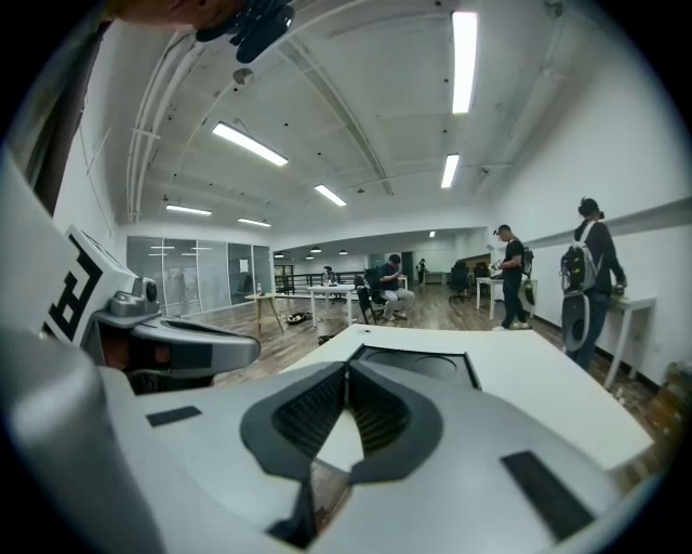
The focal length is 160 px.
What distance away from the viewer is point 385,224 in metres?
4.590

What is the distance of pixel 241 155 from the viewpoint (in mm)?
2368

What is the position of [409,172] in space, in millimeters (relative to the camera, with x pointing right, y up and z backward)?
(1453, 2559, -3317)

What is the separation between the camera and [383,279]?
299.3 cm

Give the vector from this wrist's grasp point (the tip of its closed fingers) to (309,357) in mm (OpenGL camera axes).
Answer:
(-111, -187, -369)

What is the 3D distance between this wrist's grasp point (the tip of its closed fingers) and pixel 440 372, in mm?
253

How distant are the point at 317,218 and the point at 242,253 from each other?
292.9 centimetres

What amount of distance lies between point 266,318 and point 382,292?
7.418 feet

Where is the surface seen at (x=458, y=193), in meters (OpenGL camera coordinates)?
(3.042, 2.398, -3.647)

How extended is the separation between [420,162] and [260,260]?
19.200 ft

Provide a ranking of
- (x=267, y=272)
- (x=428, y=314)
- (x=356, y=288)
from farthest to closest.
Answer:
1. (x=267, y=272)
2. (x=428, y=314)
3. (x=356, y=288)

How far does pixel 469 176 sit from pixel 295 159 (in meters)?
3.955

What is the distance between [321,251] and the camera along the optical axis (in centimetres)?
571.4

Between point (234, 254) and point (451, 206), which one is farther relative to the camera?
point (234, 254)

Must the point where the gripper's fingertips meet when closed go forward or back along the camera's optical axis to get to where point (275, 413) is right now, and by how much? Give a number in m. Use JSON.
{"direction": "back", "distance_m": 0.059}

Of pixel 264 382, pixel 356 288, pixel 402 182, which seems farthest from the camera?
pixel 402 182

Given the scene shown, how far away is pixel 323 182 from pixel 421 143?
243.2 centimetres

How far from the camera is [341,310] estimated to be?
4.030m

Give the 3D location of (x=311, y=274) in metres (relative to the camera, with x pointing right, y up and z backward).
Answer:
(-1.225, 0.219, -5.504)

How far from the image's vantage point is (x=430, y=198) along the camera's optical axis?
397.0 centimetres

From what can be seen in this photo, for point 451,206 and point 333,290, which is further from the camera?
point 451,206

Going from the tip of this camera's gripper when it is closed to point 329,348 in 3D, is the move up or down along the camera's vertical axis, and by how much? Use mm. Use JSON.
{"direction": "down", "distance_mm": 184}

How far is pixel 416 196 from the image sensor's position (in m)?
4.093

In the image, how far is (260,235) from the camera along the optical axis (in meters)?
5.720

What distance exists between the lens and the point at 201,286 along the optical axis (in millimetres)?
3882

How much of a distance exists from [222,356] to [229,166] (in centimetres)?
422.6

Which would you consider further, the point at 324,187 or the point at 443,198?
the point at 443,198
